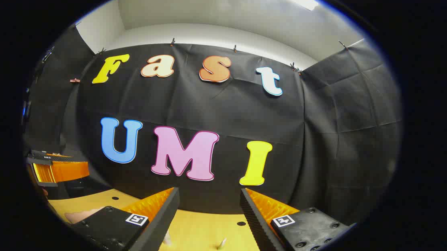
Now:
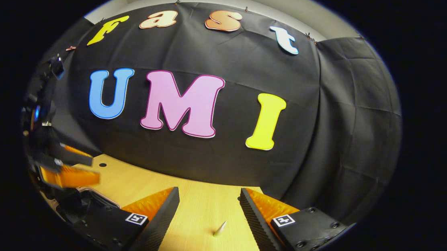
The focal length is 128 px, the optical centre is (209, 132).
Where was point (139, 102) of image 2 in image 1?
[148, 152]
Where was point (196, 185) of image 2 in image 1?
[200, 215]
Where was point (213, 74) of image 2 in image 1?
[209, 130]
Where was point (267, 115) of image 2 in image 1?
[256, 158]
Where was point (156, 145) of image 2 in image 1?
[165, 186]
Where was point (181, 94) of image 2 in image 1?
[184, 148]
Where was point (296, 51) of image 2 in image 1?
[280, 92]
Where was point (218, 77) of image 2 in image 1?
[213, 132]
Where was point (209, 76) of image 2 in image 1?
[205, 132]
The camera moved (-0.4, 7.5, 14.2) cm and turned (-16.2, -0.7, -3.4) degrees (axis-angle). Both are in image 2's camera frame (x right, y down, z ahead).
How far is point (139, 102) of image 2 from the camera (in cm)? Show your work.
Match in image 1: (148, 152)
Lens distortion: too large to triangulate
Estimated depth: about 51.1 cm
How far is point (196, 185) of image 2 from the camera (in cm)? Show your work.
Match in image 1: (200, 215)
Lens distortion: too large to triangulate
Estimated depth: about 62.5 cm
